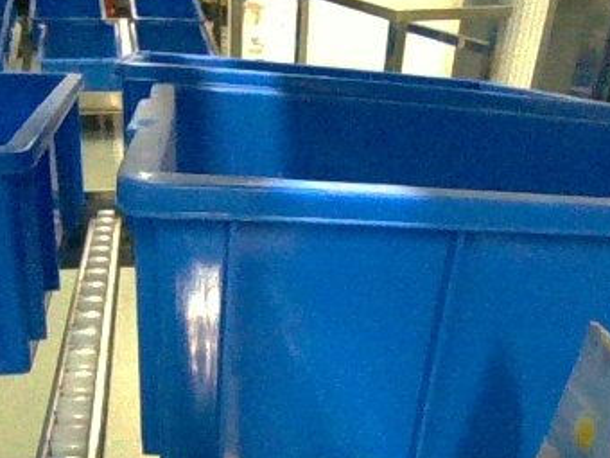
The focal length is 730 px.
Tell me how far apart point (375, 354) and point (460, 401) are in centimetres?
5.4

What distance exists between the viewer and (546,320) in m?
0.343

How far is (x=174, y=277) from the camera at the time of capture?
0.310m

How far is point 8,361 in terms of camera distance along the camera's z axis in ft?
1.731

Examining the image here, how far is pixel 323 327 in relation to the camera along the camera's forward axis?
0.327 meters

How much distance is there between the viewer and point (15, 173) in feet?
1.567

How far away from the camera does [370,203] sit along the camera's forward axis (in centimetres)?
30.2

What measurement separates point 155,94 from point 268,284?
0.265 m

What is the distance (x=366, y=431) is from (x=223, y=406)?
0.073 meters

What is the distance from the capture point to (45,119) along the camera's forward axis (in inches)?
22.84

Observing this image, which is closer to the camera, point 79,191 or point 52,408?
point 52,408

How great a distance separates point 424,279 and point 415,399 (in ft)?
0.216

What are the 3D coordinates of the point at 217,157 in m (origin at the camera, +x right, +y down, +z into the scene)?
(-0.073, -0.060, 0.632)

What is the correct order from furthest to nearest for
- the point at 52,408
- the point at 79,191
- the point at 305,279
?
the point at 79,191, the point at 52,408, the point at 305,279

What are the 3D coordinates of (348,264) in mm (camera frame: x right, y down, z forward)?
(19, 16, 317)

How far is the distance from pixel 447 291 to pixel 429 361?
3.8 centimetres

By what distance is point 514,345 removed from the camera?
1.135ft

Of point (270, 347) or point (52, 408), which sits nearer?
point (270, 347)

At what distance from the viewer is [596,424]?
9.63 inches

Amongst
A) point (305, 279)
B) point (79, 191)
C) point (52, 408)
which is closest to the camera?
point (305, 279)

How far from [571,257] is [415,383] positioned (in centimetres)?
9.4

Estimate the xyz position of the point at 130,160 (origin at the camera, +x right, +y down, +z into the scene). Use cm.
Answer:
(-7.4, -2.9, 31.6)
